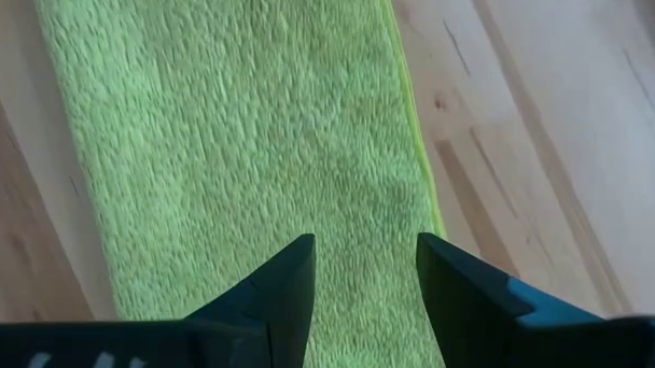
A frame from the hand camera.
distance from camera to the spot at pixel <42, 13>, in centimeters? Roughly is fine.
It's roughly 16cm from the lens.
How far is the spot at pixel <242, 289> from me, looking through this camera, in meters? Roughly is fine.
Around 0.07m.
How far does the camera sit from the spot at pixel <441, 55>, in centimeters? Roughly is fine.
It's about 16cm away.
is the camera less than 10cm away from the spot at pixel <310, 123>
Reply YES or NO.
NO
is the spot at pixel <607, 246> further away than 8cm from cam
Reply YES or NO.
YES
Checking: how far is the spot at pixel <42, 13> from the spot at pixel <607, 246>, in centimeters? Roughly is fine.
Looks like 29cm.
